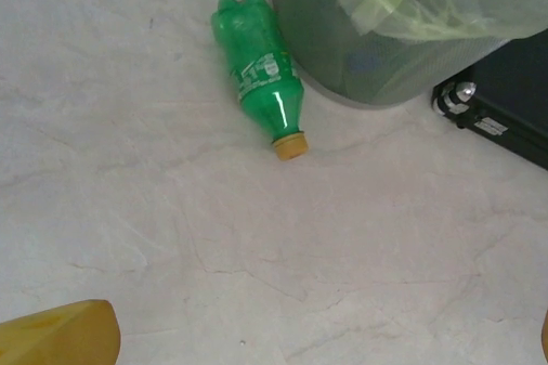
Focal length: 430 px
Query: Is the green bottle at column 244, row 27 to your left, gripper-wise?
Result: yes
Query: remaining fingertip advance to the green bottle at column 244, row 27?
Result: About 0.334 m along the axis.
Query: What vertical correction in the tool frame aligns the tool tip with the green bottle at column 244, row 27?
Result: Nudge it 0.012 m up.
